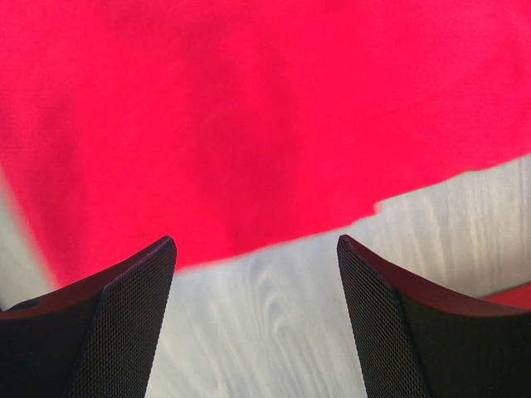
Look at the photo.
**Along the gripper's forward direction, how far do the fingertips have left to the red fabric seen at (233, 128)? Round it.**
approximately 0.08 metres

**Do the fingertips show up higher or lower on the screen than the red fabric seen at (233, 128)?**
lower

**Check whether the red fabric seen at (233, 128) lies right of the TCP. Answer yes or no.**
no

